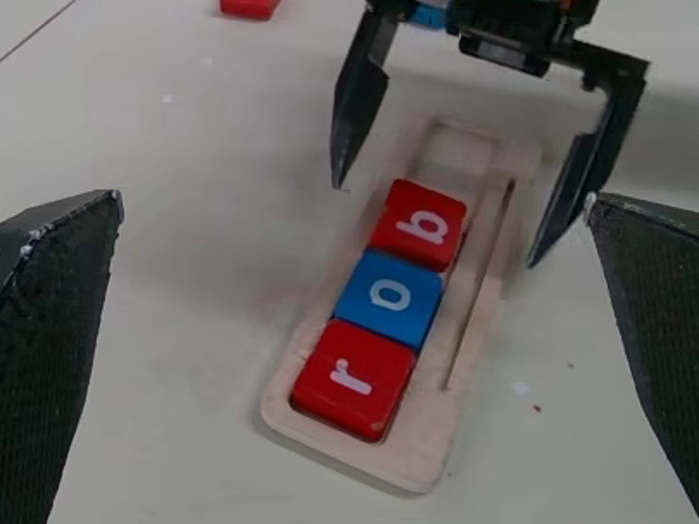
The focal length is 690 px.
Query: What does the blue block at x=390, y=295 measure across, in centimetres? Tell me briefly.
Result: Close to 3.1 cm.
Query: please estimate depth for the blue block at x=390, y=295
(in centimetres) Tell me briefly.
Result: Roughly 23.5 cm from the viewpoint.
